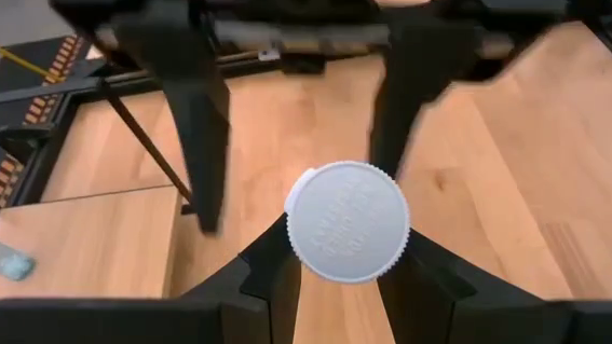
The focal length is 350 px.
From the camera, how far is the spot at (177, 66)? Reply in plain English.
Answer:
The spot at (177, 66) has a depth from the camera of 11.9 centimetres.
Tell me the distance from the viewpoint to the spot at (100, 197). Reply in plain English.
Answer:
The spot at (100, 197) sits 34.7 centimetres from the camera.
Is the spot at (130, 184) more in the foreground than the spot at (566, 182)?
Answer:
no
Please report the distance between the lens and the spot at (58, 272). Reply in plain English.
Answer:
The depth of the spot at (58, 272) is 30.8 centimetres.
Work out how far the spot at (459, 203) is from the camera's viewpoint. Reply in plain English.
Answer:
The estimated depth of the spot at (459, 203) from the camera is 34.1 centimetres.
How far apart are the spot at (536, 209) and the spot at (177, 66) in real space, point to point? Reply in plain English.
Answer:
The vector from the spot at (536, 209) to the spot at (177, 66) has a length of 34.1 centimetres.
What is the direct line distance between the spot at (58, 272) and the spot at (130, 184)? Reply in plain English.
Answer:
Straight-line distance, the spot at (58, 272) to the spot at (130, 184): 12.7 centimetres.
